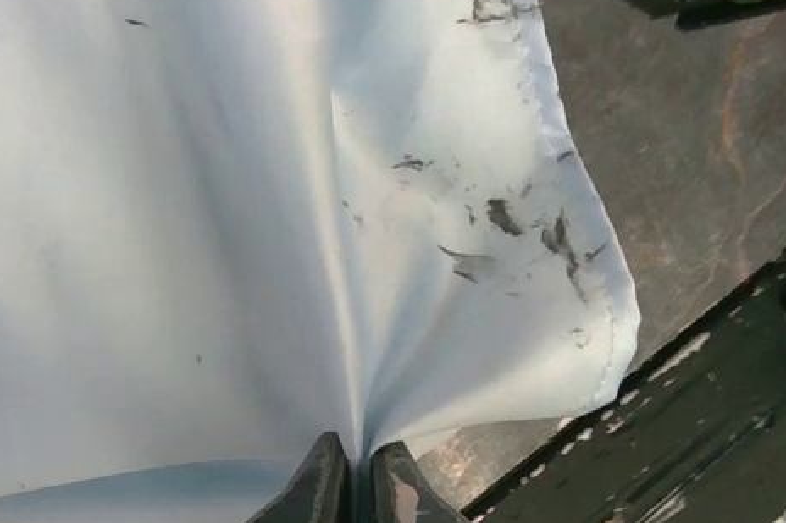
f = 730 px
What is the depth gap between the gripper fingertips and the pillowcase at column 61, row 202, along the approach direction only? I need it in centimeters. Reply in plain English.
The gripper's remaining advance to be level with the pillowcase at column 61, row 202 is 8.6 cm.
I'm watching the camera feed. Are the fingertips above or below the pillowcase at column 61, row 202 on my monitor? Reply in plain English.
In the frame, the fingertips are below the pillowcase at column 61, row 202.
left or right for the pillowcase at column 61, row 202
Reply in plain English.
In the photo, the pillowcase at column 61, row 202 is found to the left of the gripper.
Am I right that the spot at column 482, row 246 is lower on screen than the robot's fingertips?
No.
